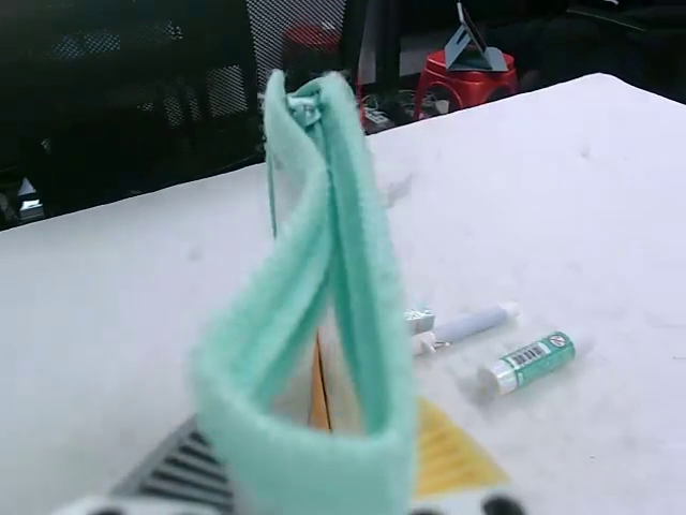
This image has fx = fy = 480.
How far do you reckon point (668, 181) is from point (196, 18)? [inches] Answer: 19.2
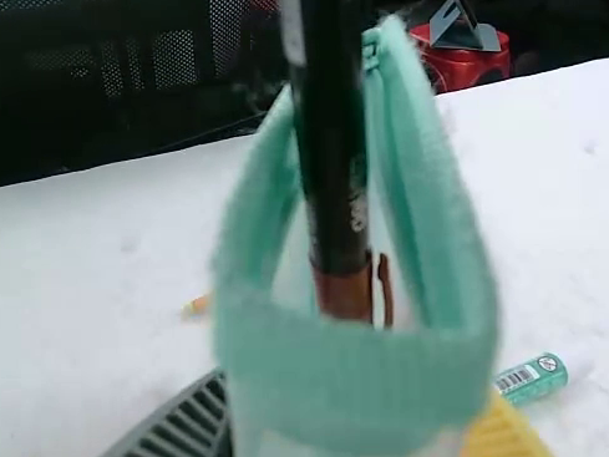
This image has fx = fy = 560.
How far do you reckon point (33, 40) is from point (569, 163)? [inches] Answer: 19.3
